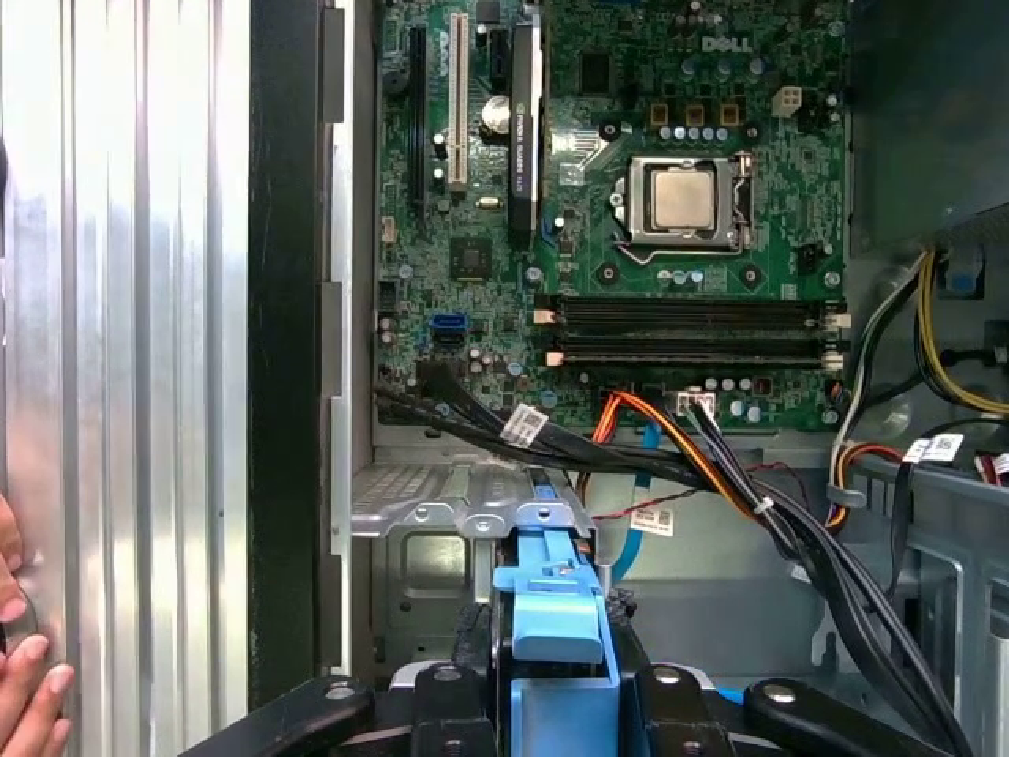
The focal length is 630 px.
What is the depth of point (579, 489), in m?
0.272
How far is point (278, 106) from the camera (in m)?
0.166
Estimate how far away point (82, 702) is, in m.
0.344
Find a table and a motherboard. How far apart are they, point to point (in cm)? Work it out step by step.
Table: pixel (144, 316), depth ~ 34.0 cm
Motherboard: pixel (631, 237), depth ~ 32.0 cm
Offset across the image ~ 26.5 cm
Depth offset = 34.0 - 32.0 = 2.0 cm
Total distance = sqrt(offset across the image**2 + depth offset**2) = sqrt(26.5**2 + 2.0**2) = 26.6 cm
